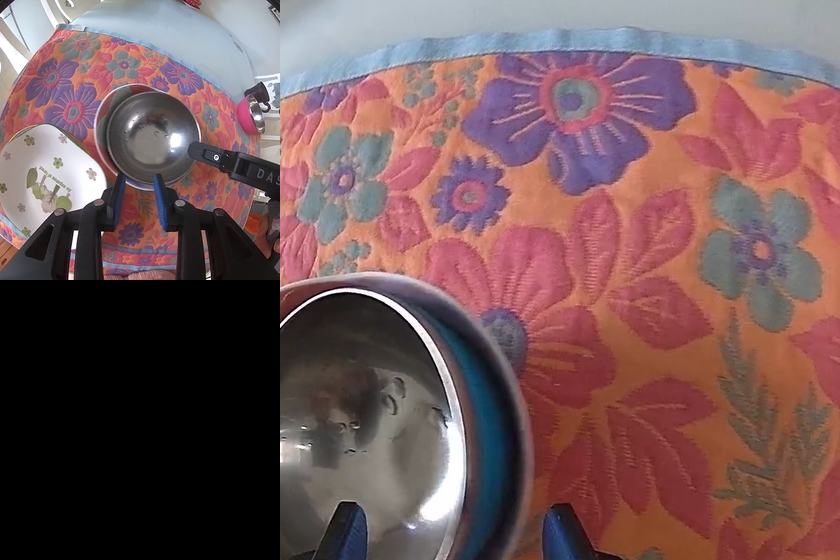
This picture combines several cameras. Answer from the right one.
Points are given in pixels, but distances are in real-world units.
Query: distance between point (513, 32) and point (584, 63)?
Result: 2.1 inches
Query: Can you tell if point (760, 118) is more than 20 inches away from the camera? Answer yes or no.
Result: no
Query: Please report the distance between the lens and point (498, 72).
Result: 9.8 inches
